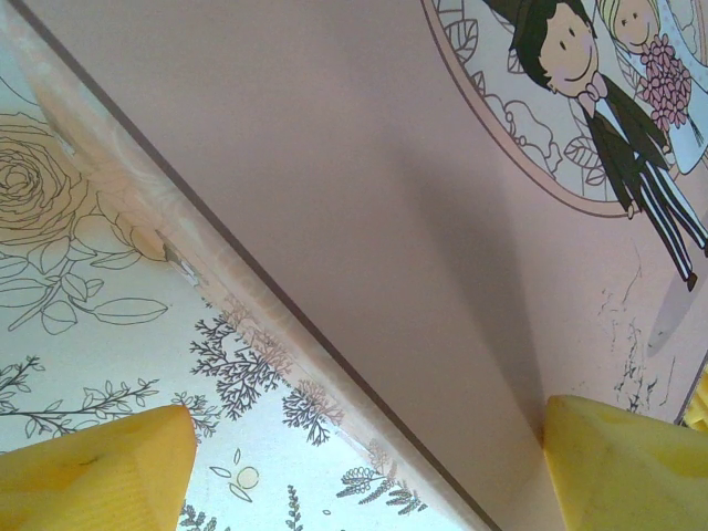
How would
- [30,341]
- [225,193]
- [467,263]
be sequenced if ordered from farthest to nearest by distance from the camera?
[30,341], [467,263], [225,193]

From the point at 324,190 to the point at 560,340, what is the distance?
0.210 feet

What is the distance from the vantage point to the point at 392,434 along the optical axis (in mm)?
77

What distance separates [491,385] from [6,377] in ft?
0.426

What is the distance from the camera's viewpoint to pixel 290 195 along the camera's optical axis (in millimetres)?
72

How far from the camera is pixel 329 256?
0.243 feet

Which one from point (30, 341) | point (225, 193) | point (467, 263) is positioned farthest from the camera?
point (30, 341)

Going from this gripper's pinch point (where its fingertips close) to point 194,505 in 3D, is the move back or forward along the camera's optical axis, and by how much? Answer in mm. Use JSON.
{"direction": "forward", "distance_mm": 44}

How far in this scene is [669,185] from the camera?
12.3 cm

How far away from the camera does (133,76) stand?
0.205 feet

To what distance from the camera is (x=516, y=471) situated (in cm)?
8.9

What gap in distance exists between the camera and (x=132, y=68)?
6.3 cm

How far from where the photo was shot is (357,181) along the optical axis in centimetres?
7.8

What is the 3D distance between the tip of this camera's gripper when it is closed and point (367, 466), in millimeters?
84

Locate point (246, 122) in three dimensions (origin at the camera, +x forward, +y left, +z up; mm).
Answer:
(69, 18, 23)

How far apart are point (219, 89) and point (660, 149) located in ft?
0.402

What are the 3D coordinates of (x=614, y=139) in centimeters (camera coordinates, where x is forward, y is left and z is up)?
(11.3, -6.8, 3.3)

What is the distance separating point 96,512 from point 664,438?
9.0 cm

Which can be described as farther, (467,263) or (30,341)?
(30,341)

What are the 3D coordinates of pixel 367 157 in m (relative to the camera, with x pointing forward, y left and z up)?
(0.079, -0.002, 0.020)

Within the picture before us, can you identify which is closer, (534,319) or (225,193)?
(225,193)

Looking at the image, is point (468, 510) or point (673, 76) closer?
point (468, 510)

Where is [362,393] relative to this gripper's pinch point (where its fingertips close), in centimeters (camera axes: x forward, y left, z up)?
(-1.9, 0.1, 1.2)

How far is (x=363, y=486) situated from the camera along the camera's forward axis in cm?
16.4

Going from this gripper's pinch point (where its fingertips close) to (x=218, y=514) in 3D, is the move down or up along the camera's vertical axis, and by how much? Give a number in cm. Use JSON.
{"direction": "down", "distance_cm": 4.8}

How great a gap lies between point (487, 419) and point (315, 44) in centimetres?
7.8

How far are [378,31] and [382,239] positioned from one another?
0.131 ft
